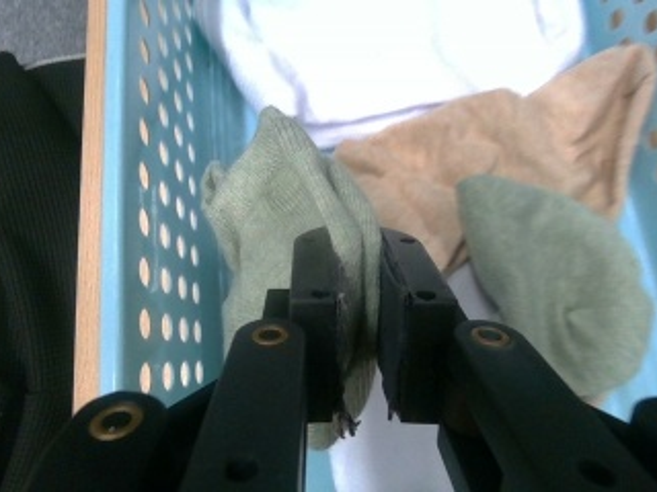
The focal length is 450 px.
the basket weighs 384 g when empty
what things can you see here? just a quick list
basket, green, tan and white fabric items, black gripper

How far is the tan sock seen at <532, 134> from where the picture was taken?
193mm

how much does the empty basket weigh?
384 g

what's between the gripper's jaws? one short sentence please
a soft green sock is between the jaws.

What's the extra depth of the point seen at <389, 52> beyond the green sock seen at <286, 195>?
92mm

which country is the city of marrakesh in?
morocco

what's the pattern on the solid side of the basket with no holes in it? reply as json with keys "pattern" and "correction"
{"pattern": null, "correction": "the basket's side isn't solid, it has rows of holes"}

